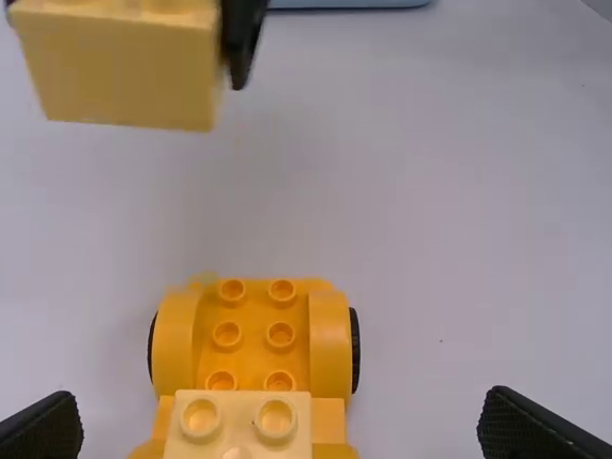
Operator: How far to the side of the end effector does the pale yellow block at (239, 455) lie? Measure in cm. Use signs: + is right.
Robot: -0.9
Operator: by how far is the pale yellow block at (239, 455) above or below the gripper axis in the wrist cam image
Measure in cm. Count up as positive.
Robot: -0.3
Operator: depth of the pale yellow block at (239, 455)
Measure in cm.
Robot: 8.8
